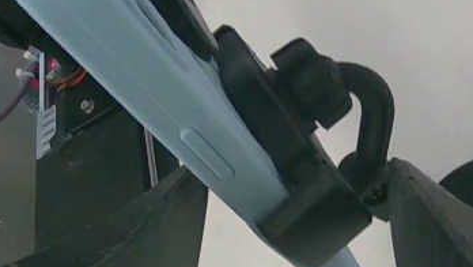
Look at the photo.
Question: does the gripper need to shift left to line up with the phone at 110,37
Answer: Yes.

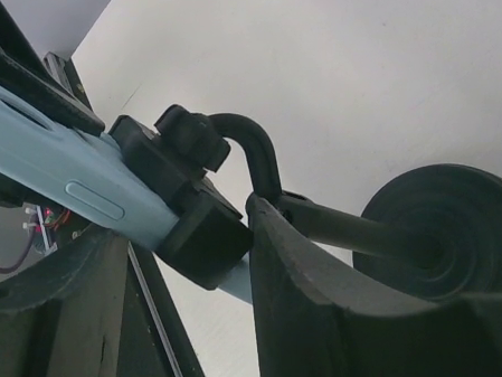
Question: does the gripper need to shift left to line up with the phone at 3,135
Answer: Yes.

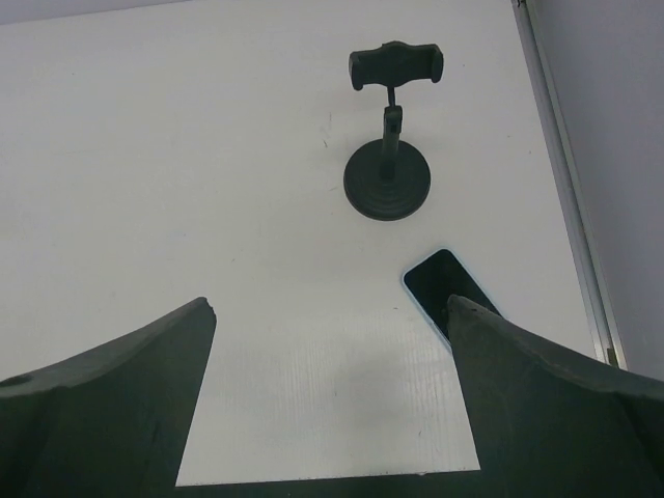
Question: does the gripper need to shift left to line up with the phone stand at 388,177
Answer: No.

